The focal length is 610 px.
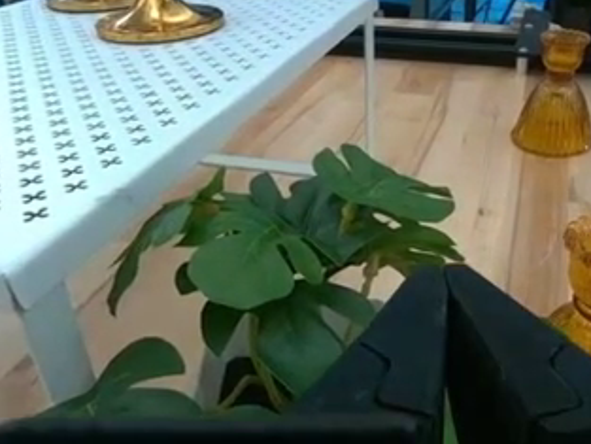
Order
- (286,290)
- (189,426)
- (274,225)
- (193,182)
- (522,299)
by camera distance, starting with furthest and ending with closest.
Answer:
(193,182), (522,299), (274,225), (286,290), (189,426)

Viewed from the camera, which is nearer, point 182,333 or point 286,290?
point 286,290

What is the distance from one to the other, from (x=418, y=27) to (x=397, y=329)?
31.03 inches

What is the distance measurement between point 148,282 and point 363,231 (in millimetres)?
232

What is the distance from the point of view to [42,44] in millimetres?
327

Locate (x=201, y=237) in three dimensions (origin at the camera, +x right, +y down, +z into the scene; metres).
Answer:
(-0.025, 0.004, 0.176)

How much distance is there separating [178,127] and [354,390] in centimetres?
17.2

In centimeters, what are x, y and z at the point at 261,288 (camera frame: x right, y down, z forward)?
(-0.8, 1.7, 16.0)

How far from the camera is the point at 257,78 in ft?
0.862

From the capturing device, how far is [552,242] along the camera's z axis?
37.9 cm

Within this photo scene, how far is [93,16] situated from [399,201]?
0.265 metres

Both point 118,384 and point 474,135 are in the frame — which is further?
point 474,135

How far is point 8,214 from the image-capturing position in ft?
0.581

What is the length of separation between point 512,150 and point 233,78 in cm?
31.3

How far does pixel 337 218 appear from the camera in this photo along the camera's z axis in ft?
0.659

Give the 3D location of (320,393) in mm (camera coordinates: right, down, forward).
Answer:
(3, 17, 64)

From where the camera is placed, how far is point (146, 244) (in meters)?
0.186

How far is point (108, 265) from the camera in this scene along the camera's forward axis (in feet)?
1.335

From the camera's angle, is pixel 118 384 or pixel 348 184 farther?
pixel 348 184

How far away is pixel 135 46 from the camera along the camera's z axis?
0.317 metres

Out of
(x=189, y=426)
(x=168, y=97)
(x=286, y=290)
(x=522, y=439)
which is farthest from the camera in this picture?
(x=168, y=97)

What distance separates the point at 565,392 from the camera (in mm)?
60

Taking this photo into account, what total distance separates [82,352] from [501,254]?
268mm
